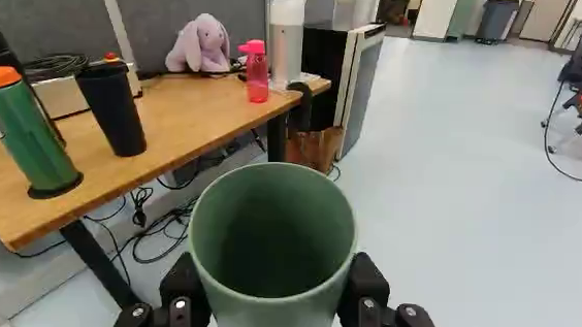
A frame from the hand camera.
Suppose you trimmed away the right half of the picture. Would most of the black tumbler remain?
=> yes
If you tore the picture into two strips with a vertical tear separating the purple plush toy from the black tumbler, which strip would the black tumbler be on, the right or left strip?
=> left
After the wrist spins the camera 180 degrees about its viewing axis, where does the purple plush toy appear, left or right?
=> right
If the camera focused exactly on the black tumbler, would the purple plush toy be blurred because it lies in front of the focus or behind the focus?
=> behind the focus
